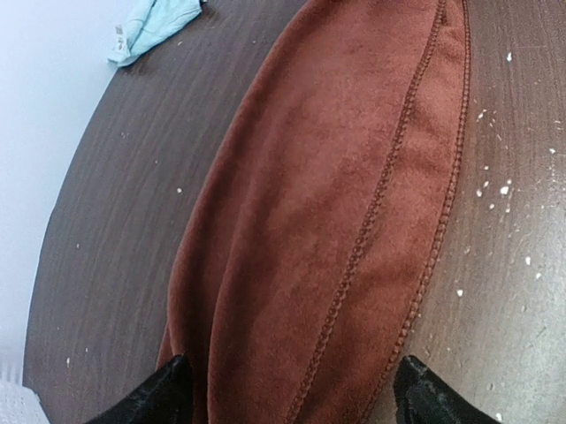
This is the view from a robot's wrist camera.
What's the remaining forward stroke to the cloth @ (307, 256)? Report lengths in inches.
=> About 3.2 inches.
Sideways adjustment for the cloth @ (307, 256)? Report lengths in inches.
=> 0.3 inches to the right.
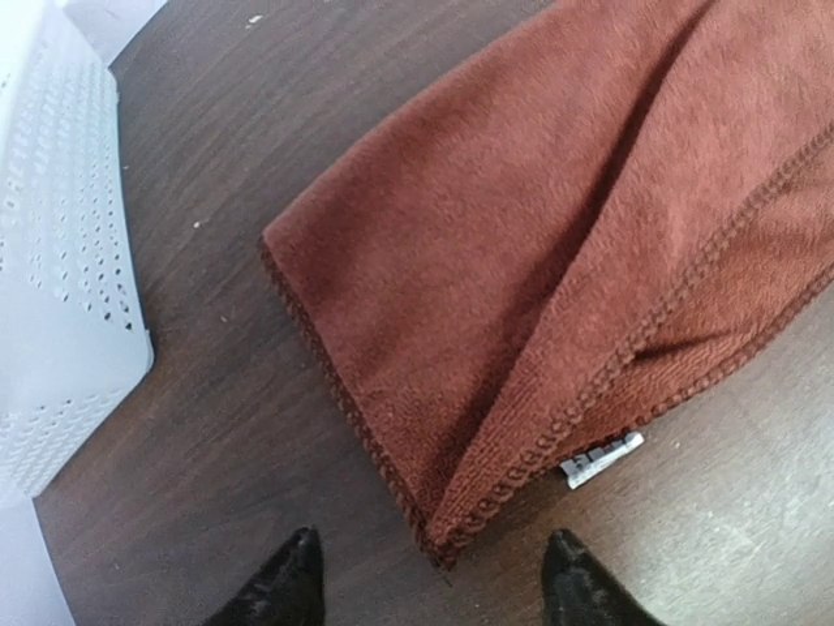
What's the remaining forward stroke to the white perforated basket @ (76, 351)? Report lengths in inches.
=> About 2.0 inches.
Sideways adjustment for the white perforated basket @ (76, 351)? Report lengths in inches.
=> 5.4 inches to the left.
